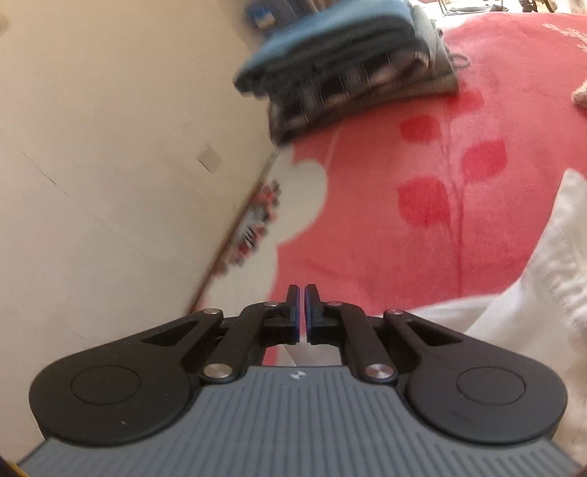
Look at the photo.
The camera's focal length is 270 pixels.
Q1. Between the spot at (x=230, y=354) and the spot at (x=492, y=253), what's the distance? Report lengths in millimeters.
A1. About 162 mm.

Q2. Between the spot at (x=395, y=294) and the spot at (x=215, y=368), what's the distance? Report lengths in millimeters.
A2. About 135 mm.

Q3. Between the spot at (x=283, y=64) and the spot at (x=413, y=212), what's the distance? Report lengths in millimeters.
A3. About 229 mm.

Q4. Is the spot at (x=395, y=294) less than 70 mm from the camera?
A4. No.

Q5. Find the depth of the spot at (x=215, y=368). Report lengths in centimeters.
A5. Somewhere near 6.0 cm.

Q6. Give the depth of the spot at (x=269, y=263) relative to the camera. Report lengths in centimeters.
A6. Roughly 25.6 cm.

